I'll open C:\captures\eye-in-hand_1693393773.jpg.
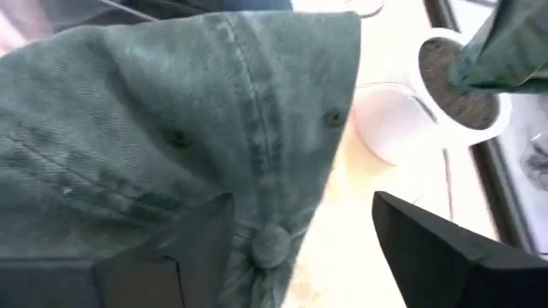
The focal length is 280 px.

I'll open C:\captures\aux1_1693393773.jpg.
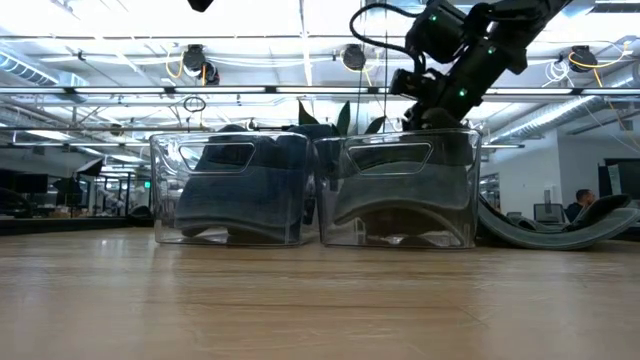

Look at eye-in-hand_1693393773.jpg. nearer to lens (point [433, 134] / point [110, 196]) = point [110, 196]
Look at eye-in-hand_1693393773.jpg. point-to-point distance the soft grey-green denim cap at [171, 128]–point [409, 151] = 193 mm
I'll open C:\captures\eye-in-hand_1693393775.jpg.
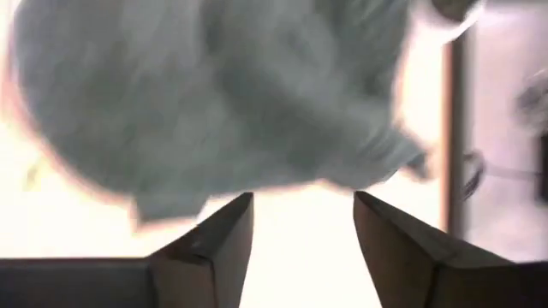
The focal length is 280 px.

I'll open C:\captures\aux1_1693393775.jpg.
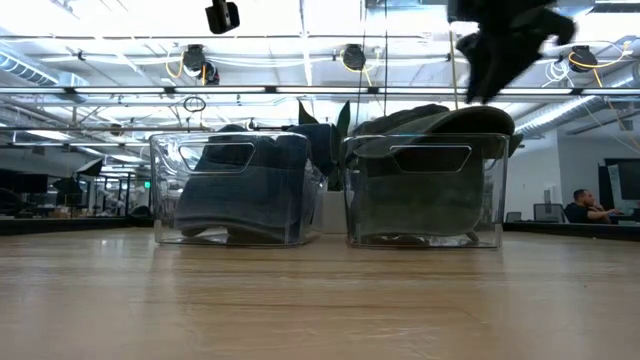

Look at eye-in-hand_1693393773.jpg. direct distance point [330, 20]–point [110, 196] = 97 mm
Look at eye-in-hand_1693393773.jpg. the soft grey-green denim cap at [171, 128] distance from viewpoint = 94 mm
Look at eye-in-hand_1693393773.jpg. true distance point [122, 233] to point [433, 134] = 197 mm
